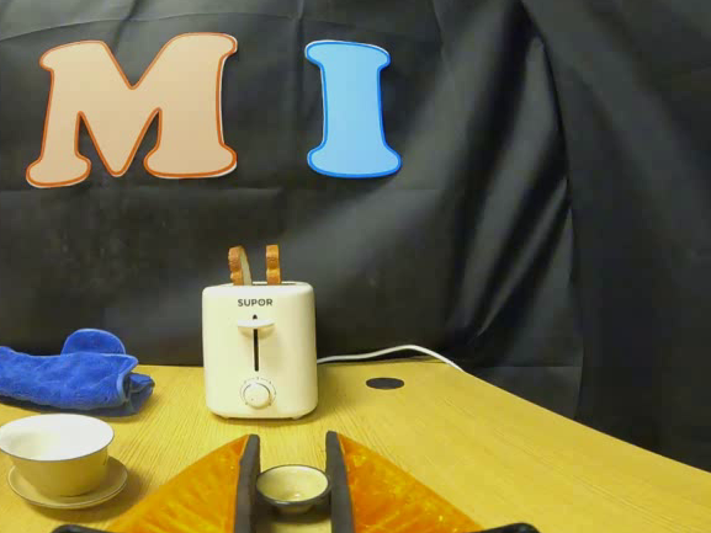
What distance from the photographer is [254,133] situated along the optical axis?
0.624 metres

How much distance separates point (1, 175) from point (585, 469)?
37.16 inches

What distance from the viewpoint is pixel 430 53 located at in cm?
71.4

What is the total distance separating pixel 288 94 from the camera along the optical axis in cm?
63.7

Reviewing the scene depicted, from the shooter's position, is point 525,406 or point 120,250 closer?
point 525,406

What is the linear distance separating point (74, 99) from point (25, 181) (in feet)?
0.637

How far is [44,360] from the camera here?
415mm

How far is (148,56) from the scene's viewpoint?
0.552 metres

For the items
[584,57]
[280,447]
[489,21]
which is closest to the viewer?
[280,447]

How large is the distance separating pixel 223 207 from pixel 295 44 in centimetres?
38.7

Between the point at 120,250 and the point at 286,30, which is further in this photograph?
the point at 286,30

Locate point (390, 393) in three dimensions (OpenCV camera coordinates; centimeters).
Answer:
(5.1, 19.4, 50.8)

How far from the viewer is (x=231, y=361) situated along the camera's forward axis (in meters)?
0.397

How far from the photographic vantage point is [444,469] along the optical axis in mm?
280

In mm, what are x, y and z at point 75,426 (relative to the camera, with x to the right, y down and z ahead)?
(-203, 138, 216)

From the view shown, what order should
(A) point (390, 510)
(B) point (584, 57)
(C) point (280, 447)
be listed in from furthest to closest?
1. (B) point (584, 57)
2. (C) point (280, 447)
3. (A) point (390, 510)

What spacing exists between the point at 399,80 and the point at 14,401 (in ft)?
2.841

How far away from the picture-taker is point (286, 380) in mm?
400

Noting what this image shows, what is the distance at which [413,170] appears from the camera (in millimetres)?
676

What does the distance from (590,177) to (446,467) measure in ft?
2.007

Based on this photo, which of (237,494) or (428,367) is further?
(428,367)

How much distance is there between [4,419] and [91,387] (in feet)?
0.407

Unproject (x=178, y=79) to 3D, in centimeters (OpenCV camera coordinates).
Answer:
(-30.1, -38.0, 57.2)
